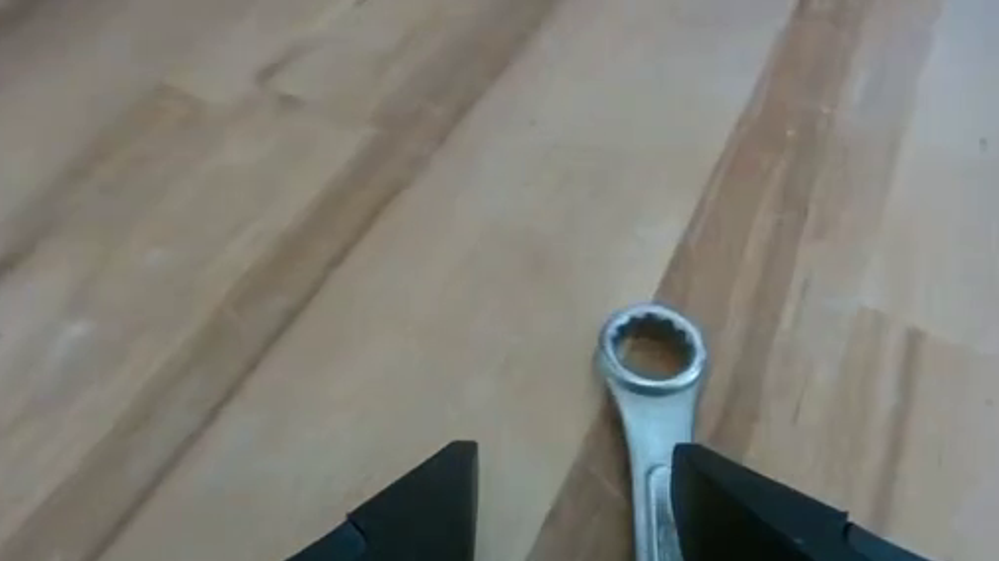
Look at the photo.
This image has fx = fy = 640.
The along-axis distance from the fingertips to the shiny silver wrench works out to 0.025 m.
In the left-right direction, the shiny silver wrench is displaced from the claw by 0.019 m right.
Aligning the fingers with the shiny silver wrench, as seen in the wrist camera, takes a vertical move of 0.002 m up.
